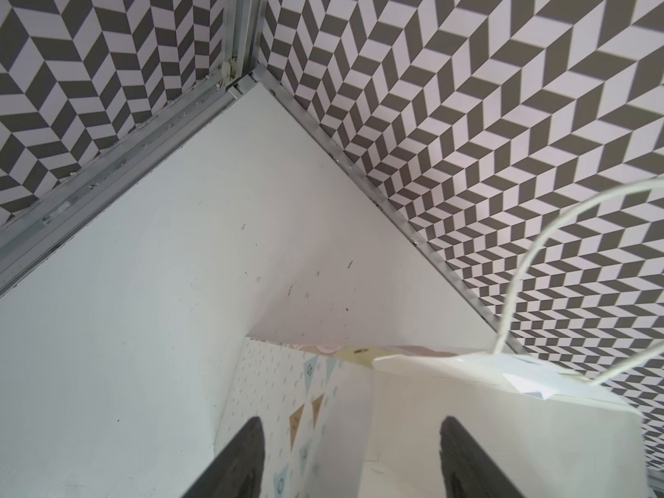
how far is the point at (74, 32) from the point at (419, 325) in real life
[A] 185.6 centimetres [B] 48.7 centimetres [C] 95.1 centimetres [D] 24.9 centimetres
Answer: [B] 48.7 centimetres
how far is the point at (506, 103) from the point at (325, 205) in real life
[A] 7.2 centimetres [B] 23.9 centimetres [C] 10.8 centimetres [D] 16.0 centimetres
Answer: [B] 23.9 centimetres
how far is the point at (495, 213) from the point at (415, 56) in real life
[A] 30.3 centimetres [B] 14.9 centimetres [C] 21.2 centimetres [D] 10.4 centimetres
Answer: [C] 21.2 centimetres
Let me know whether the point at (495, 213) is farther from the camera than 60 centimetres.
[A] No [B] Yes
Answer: [A] No
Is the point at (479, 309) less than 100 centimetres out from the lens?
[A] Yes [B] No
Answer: [A] Yes
